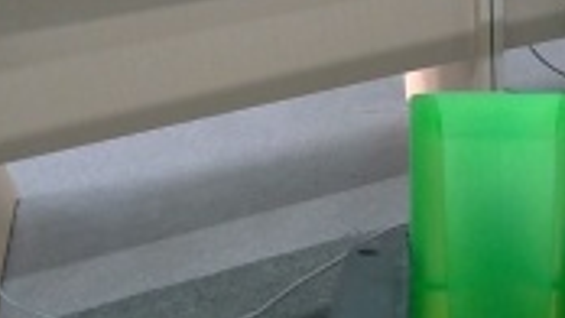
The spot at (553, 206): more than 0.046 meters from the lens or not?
Yes.
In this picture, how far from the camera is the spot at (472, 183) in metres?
0.09 meters.
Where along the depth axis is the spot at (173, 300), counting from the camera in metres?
1.57 meters.
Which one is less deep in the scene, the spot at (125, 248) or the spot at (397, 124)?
The spot at (125, 248).
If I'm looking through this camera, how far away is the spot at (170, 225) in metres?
1.84 meters.
